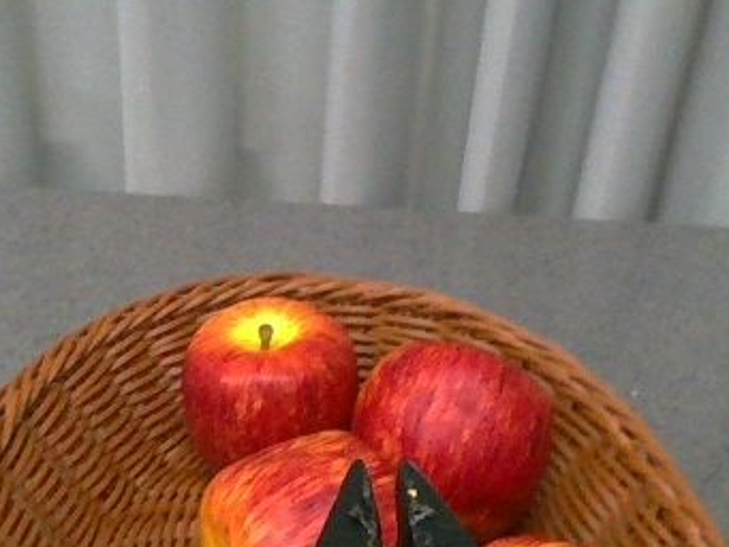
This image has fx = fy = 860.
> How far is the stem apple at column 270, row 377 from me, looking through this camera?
Approx. 29.5 cm
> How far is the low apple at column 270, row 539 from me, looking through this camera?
Approx. 23.8 cm
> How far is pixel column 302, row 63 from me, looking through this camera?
Approx. 58.4 cm
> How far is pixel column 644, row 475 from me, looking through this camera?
Approx. 28.6 cm
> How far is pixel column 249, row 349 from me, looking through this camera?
Approx. 30.5 cm
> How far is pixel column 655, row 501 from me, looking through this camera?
Approx. 28.1 cm
